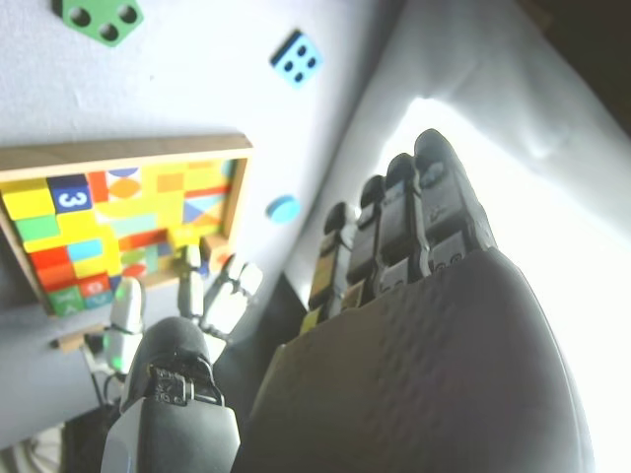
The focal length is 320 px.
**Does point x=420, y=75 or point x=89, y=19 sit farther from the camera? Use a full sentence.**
Out of point x=420, y=75 and point x=89, y=19, the one further from the camera is point x=420, y=75.

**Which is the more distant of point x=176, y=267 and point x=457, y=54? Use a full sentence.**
Looking at point x=176, y=267 and point x=457, y=54, the one further back is point x=176, y=267.

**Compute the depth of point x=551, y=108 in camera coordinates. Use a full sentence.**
Looking through the camera, point x=551, y=108 is about 0.306 meters away.

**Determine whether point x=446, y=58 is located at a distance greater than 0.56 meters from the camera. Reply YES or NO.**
NO

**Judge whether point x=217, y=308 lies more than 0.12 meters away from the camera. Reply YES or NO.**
YES

